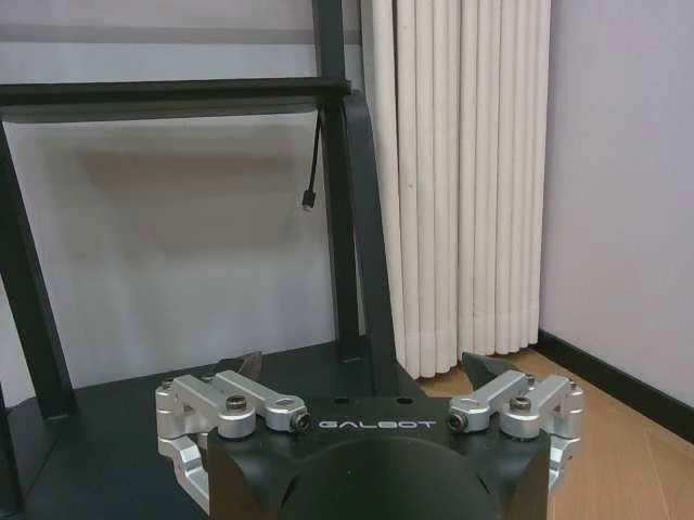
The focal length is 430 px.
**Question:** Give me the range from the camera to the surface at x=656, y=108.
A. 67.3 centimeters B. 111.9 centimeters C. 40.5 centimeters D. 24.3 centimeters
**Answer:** A

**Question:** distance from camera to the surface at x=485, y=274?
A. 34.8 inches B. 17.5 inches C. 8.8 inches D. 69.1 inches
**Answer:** A

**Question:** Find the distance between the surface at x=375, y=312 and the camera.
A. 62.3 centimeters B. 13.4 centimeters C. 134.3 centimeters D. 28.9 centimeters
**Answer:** A

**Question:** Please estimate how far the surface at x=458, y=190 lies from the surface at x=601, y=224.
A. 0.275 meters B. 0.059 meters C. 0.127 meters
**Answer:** A

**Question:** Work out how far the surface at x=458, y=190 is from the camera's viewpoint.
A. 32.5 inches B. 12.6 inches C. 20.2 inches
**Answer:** A

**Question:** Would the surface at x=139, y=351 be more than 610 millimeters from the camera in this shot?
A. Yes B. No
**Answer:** A

